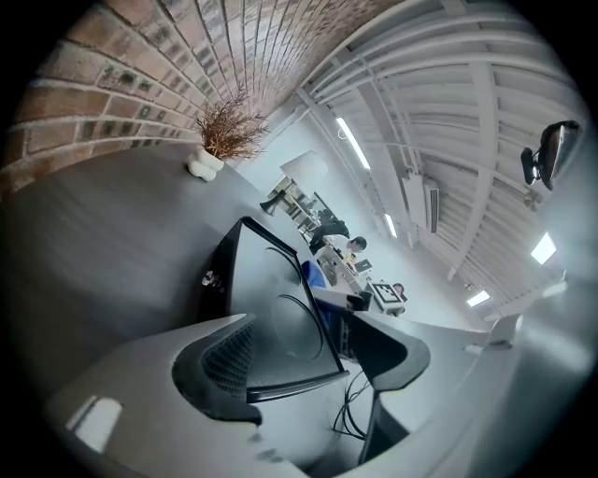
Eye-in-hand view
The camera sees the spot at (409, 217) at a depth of 10.6ft.
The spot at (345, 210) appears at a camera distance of 14.7ft.
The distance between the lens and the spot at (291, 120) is 8.6ft.
